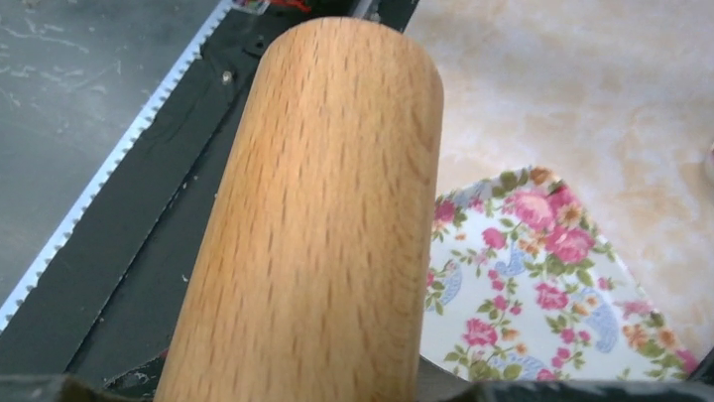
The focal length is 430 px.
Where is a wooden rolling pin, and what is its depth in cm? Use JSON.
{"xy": [284, 401], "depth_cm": 7.0}
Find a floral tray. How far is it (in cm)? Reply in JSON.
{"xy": [540, 315], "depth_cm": 26.5}
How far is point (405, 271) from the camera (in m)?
0.09
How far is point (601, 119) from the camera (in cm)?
32.5
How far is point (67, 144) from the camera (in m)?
0.33
